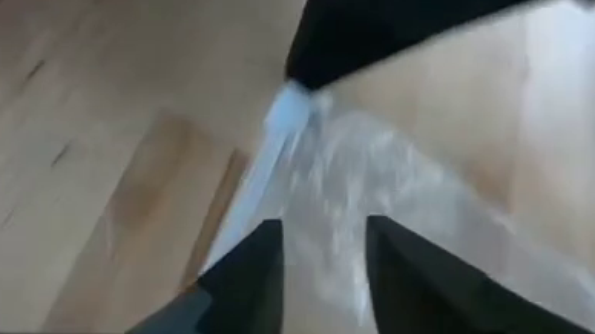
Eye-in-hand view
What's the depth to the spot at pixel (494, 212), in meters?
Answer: 0.188 meters
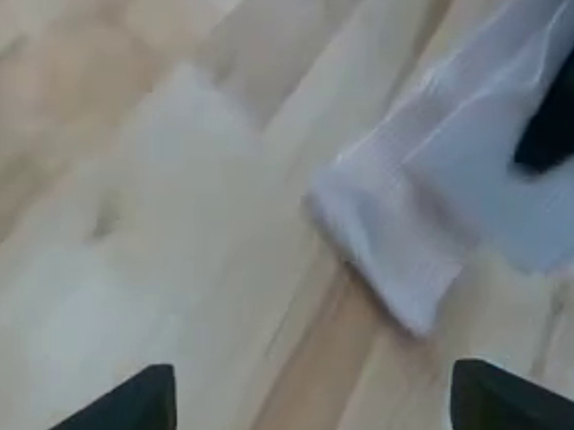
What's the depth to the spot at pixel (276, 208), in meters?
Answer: 0.268 meters
